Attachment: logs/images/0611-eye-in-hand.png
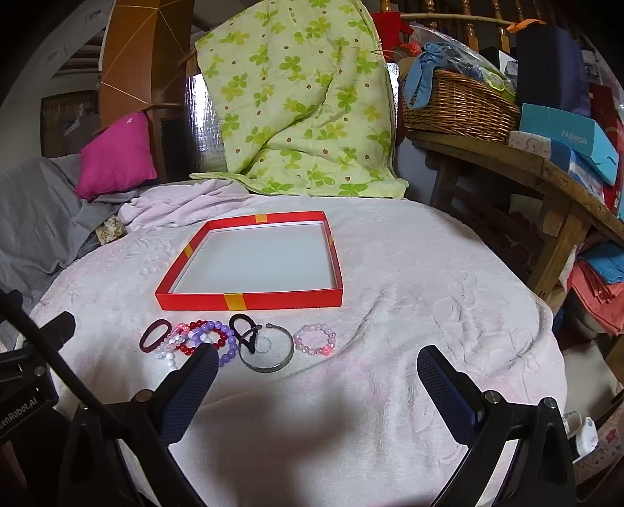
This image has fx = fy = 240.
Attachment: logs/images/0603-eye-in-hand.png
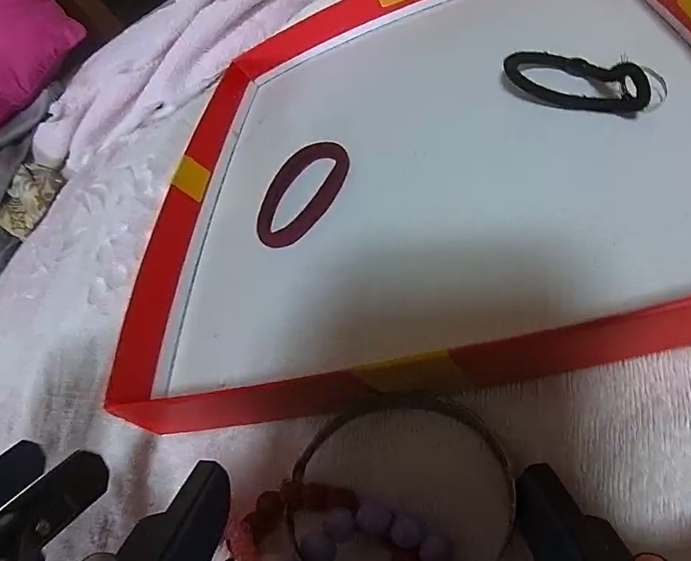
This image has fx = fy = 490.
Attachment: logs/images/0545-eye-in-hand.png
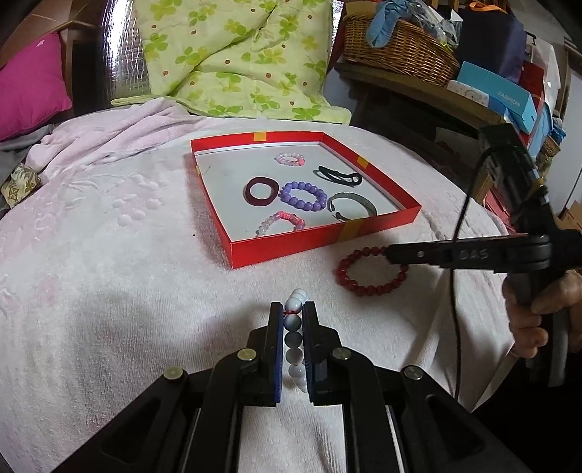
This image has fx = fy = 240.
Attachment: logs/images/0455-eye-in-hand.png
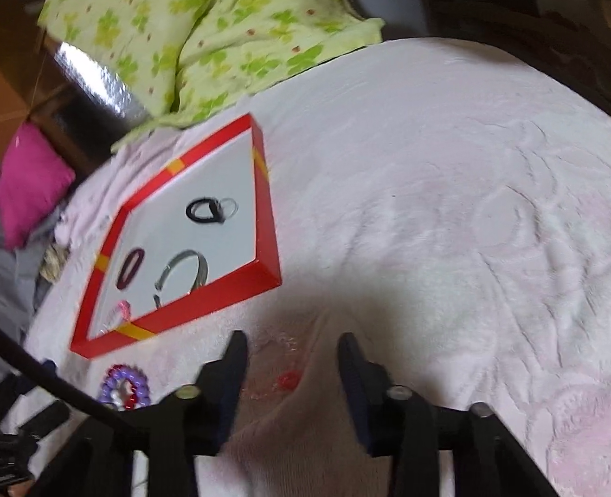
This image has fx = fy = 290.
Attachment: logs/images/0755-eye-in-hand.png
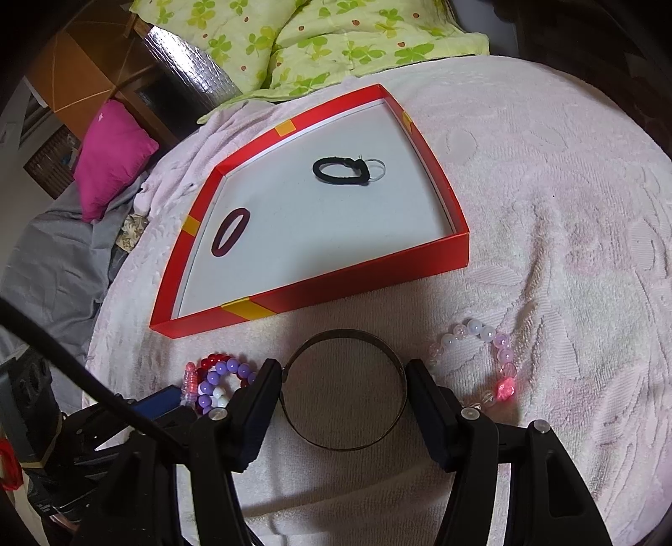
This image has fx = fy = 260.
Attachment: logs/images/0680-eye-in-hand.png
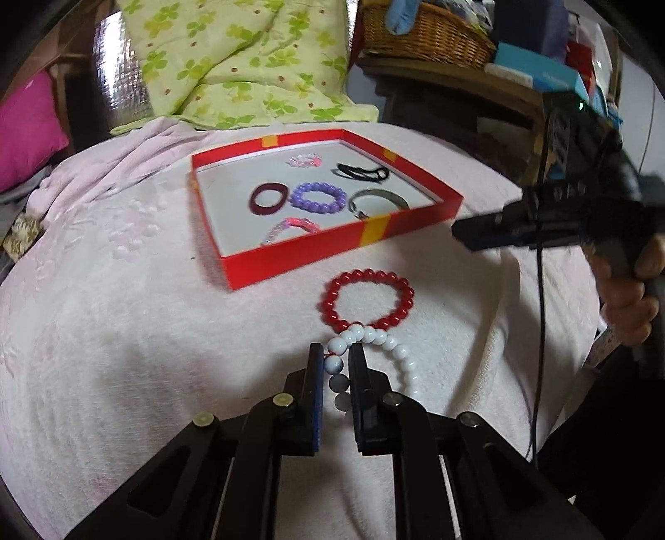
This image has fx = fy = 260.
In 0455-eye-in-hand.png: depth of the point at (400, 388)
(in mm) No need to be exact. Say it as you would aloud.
seventy-seven millimetres
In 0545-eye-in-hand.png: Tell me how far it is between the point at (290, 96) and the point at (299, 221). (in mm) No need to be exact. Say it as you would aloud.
seven hundred twelve millimetres
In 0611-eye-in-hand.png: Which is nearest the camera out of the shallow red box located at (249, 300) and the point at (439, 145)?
the shallow red box located at (249, 300)
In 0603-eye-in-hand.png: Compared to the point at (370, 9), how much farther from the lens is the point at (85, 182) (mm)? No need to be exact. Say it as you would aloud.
two hundred six millimetres
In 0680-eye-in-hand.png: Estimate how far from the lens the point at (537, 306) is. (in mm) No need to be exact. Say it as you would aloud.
one hundred ninety-three millimetres
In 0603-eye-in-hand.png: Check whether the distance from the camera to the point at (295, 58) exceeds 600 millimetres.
no
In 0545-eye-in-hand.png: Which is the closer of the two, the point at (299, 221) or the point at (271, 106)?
the point at (299, 221)
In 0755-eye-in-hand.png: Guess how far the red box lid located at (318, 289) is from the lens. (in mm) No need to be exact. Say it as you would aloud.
one hundred forty-four millimetres
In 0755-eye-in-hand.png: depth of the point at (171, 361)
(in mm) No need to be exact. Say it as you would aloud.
two hundred eight millimetres
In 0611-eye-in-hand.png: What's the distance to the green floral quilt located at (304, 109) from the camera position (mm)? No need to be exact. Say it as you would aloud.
eight hundred eighteen millimetres
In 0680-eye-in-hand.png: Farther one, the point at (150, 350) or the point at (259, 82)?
the point at (259, 82)
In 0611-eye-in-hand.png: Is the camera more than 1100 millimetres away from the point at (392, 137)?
no
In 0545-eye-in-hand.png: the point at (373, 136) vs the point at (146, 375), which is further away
the point at (373, 136)
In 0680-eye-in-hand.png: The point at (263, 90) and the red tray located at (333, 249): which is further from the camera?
the point at (263, 90)
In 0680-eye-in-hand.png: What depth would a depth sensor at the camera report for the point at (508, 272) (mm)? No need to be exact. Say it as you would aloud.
two hundred eight millimetres
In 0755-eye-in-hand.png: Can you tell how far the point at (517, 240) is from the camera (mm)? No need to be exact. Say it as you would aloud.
one hundred twenty-five millimetres
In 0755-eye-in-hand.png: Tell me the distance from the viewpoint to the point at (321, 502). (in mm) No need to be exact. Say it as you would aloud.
ninety-eight millimetres
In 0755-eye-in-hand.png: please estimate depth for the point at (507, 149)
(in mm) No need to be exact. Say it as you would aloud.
one hundred fifty-nine millimetres
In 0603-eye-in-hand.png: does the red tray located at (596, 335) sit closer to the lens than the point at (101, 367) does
yes
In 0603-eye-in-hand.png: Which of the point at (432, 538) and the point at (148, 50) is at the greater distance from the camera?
the point at (148, 50)
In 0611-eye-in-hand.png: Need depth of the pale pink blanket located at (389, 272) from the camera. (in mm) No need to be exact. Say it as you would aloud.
three hundred eighty-three millimetres
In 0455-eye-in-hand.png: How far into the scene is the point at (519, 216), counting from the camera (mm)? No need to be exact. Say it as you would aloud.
one hundred forty-four millimetres
